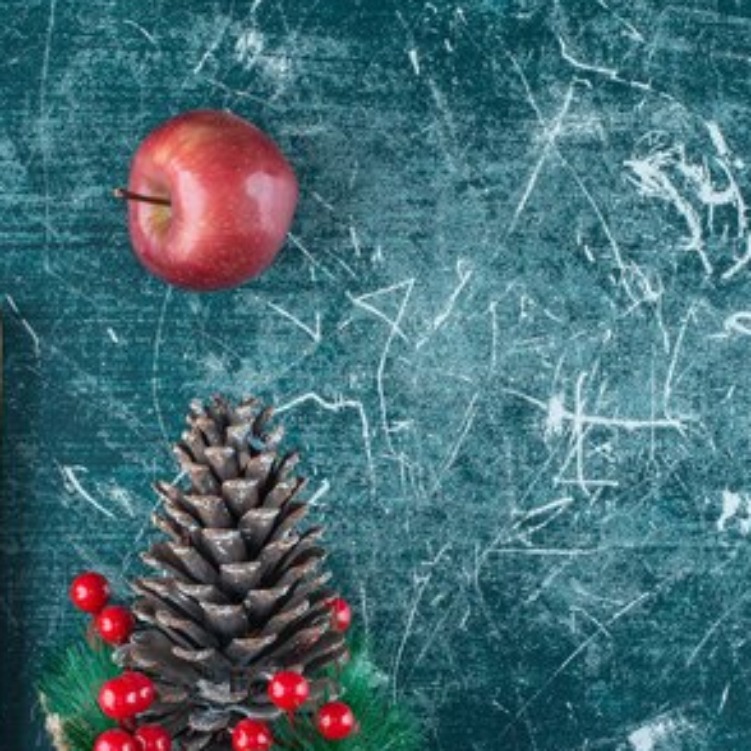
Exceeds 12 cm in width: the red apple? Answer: Nope
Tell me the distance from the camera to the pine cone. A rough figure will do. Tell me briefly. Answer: The scene depth at the pine cone is 75 cm.
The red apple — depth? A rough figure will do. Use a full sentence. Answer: The z-distance from the camera to the red apple is 81 cm.
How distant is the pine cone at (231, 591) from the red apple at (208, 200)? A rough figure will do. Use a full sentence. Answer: The segment joining the red apple at (208, 200) and the pine cone at (231, 591) has a length of 17 cm.
